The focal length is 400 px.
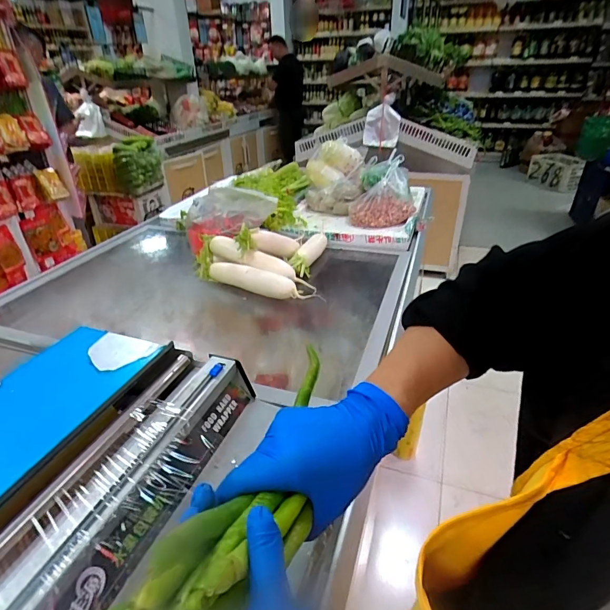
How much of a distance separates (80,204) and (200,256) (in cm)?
167.6

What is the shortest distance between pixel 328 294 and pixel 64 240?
73.24 inches

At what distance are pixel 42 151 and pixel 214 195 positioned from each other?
1.354 metres

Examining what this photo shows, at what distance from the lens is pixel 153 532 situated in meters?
0.400

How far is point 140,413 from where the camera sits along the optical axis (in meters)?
0.461

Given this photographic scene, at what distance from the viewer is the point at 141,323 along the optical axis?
1016 mm

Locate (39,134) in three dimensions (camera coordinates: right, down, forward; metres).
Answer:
(-1.290, -0.830, 1.948)

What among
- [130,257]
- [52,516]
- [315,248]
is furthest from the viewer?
[130,257]

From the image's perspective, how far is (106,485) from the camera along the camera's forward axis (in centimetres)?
37.9

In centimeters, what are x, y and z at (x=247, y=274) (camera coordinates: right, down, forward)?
(-13.9, -7.5, 97.5)

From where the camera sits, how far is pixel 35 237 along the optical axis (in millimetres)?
2100

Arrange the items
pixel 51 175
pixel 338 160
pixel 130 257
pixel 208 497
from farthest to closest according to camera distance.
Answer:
pixel 51 175 → pixel 338 160 → pixel 130 257 → pixel 208 497

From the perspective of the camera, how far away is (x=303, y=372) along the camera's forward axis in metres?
0.918

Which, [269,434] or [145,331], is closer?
[269,434]

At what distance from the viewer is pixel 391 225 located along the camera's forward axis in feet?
4.440

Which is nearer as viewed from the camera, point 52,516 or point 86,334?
point 52,516

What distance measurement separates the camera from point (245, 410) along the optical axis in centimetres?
54.3

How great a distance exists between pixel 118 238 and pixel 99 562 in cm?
120.0

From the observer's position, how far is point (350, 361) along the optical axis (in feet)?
3.318

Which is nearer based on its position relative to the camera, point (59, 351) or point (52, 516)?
point (52, 516)

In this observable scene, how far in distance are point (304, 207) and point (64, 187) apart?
1.483 metres

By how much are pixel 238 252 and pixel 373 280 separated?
392 mm

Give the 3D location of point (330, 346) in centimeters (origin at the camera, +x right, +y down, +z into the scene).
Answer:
(6.4, 10.4, 101.2)
